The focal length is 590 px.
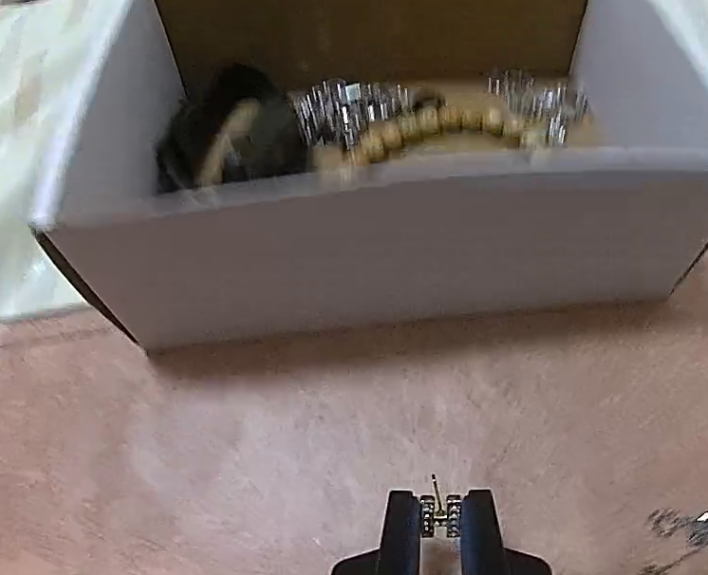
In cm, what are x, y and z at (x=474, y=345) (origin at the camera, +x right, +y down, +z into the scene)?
(3.7, 1.8, 17.5)

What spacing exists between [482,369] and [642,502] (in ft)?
0.21

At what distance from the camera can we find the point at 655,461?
152mm

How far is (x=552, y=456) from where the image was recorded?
156 millimetres

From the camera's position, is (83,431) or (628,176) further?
(83,431)

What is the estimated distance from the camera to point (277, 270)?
14.9 centimetres

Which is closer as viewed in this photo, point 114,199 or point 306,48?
point 114,199

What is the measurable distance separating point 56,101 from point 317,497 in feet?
0.74

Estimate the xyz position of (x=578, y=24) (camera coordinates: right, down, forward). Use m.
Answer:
(0.089, -0.113, 0.212)

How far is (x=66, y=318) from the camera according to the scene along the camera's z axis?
192 mm

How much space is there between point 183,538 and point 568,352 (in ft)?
0.43

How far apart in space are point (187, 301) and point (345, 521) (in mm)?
75

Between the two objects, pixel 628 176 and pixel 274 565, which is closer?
pixel 628 176

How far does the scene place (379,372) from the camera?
0.569ft

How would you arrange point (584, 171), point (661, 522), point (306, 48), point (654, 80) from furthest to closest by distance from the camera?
1. point (306, 48)
2. point (654, 80)
3. point (661, 522)
4. point (584, 171)

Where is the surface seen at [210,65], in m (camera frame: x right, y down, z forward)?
(-0.061, -0.091, 0.223)

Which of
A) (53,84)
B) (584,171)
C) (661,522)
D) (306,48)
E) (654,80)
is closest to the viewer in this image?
(584,171)

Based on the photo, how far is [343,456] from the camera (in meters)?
0.16

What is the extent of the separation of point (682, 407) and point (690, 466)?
1.9cm

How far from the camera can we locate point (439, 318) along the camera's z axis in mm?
181

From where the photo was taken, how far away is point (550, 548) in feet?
0.47

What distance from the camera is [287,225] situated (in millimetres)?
131

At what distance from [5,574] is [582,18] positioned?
0.29 meters
